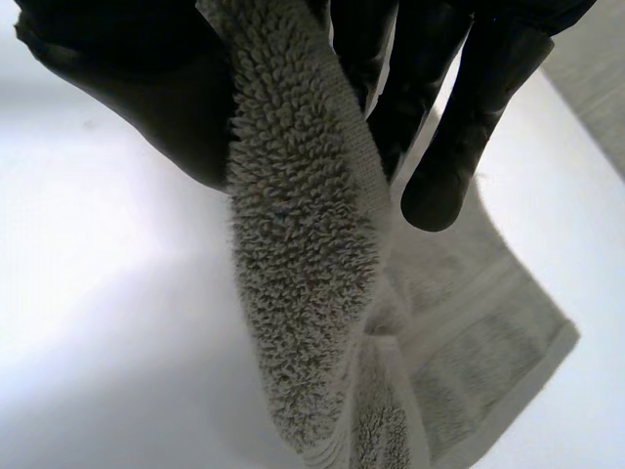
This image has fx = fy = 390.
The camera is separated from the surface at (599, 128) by 63 centimetres.
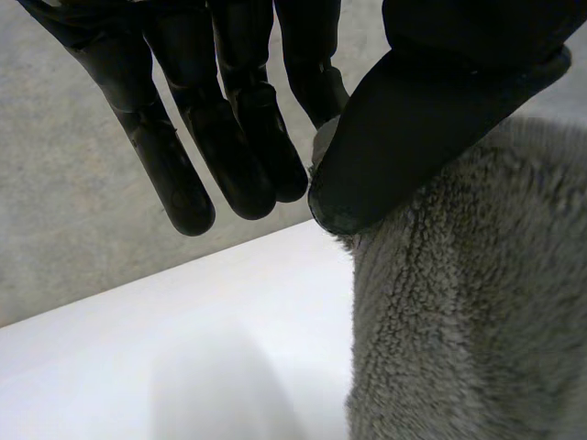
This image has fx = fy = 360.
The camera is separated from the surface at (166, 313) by 50 centimetres.
